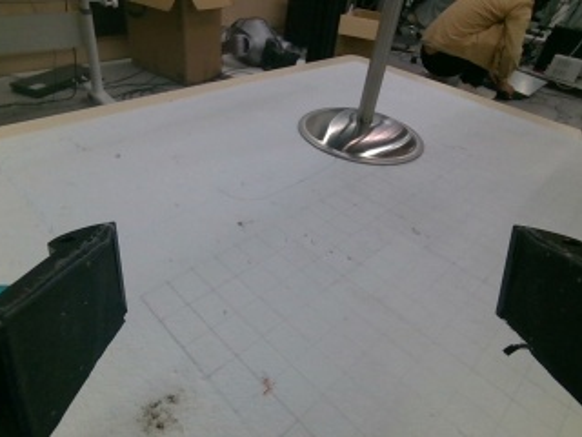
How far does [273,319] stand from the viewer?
0.244 m

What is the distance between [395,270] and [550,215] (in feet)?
0.660

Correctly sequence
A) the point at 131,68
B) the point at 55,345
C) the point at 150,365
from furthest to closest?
1. the point at 131,68
2. the point at 150,365
3. the point at 55,345

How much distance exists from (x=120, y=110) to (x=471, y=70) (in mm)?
2797

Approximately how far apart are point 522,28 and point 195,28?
1973 mm

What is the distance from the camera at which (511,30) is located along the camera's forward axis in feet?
8.085

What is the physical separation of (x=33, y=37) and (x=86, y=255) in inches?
83.19

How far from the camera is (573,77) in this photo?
10.174 feet

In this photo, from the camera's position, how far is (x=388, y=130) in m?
0.485

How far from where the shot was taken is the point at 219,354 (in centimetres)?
22.0

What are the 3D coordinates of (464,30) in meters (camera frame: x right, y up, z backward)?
(1.093, 1.190, -2.537)

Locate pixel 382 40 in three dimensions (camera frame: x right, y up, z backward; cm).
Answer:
(9.5, 18.4, -41.4)

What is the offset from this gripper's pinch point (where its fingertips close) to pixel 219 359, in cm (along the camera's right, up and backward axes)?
(-4.4, -7.1, -10.3)

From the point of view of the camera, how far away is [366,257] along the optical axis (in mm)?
303

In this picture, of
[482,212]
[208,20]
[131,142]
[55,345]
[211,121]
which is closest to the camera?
[55,345]

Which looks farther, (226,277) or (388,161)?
(388,161)

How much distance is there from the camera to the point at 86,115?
0.442 m

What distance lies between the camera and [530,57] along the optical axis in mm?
3378

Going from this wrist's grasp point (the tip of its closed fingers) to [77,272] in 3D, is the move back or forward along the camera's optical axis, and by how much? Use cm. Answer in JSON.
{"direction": "back", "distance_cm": 4.5}

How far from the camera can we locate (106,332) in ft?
0.261

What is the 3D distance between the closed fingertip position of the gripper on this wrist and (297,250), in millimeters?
187

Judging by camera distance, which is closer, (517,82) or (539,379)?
(539,379)

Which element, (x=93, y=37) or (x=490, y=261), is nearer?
(x=490, y=261)

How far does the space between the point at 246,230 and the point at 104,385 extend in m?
0.150

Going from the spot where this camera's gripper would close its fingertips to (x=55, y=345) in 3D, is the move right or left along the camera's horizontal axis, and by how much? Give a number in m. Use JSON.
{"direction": "left", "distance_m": 0.043}

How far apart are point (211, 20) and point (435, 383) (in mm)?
2446

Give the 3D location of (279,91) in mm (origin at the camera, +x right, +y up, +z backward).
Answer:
(-18, 186, -581)
